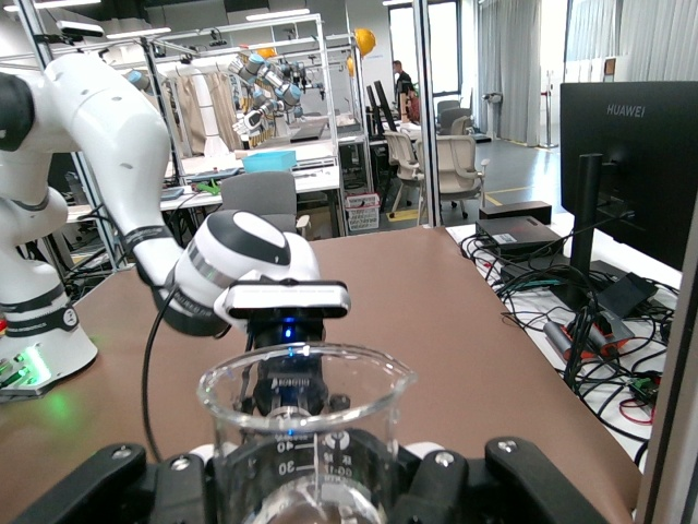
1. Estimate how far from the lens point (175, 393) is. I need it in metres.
around 0.809 m
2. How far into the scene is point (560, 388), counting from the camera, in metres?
around 0.696 m
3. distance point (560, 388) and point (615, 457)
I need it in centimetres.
around 15.1 cm
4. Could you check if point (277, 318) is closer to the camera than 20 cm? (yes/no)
no
